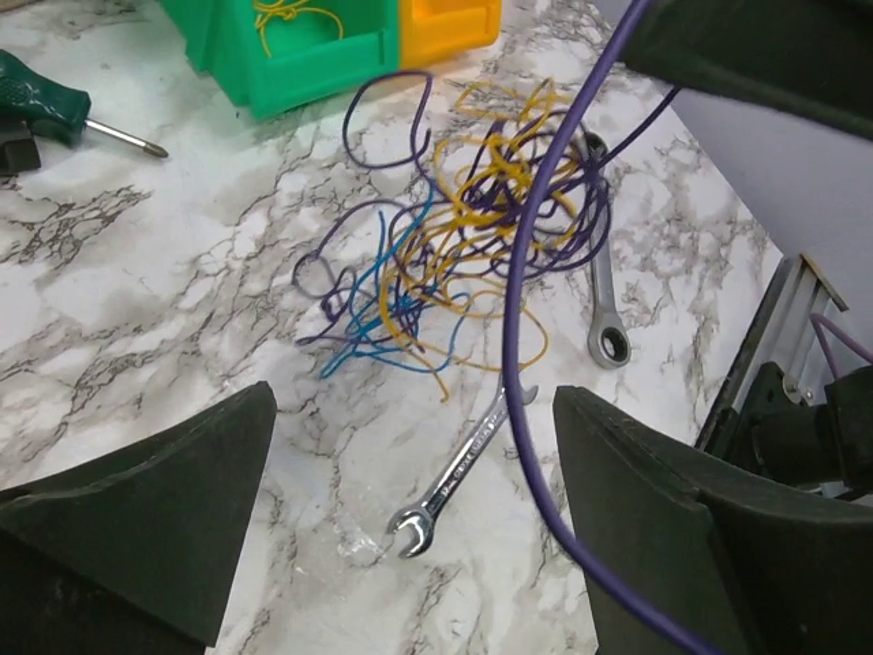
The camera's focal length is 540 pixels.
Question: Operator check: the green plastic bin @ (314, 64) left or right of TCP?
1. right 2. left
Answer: 2

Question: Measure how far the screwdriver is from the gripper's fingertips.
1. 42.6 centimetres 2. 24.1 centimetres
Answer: 2

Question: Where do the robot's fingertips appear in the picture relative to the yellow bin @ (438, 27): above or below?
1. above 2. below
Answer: 2

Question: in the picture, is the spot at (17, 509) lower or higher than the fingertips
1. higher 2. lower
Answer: 2

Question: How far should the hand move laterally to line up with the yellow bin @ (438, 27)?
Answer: 0.5 centimetres to the right

